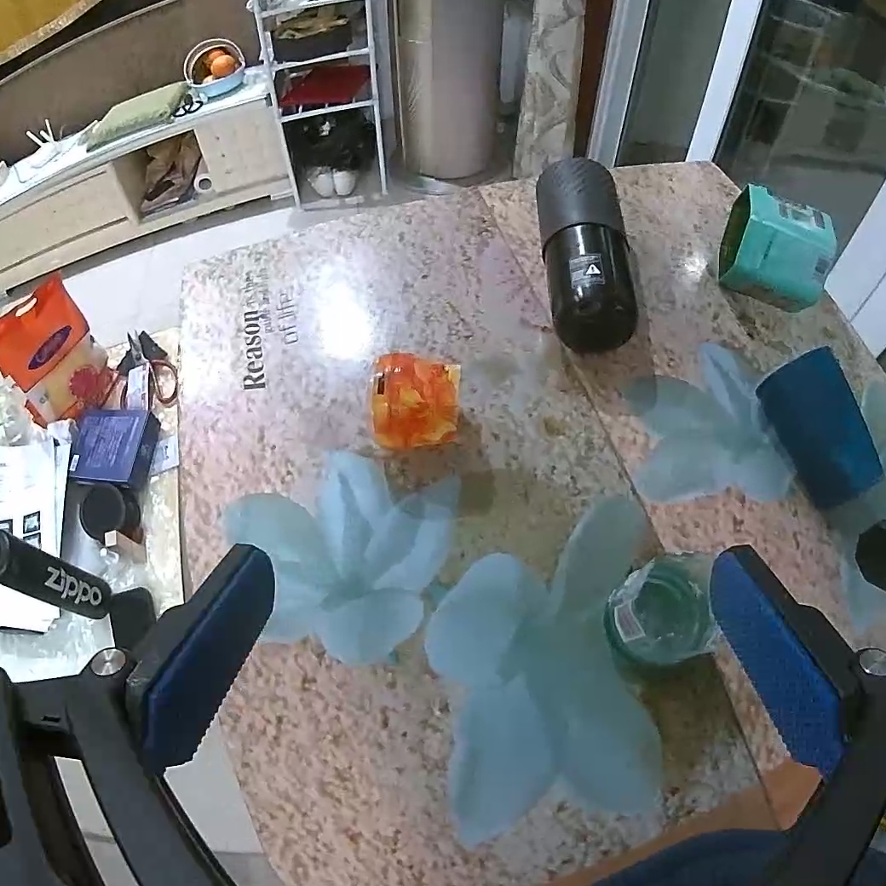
Give your best guess for how wide the black tumbler near x=584, y=248 is.
A: 41.6 cm
B: 12.2 cm
C: 22.6 cm
D: 6.6 cm
-> D
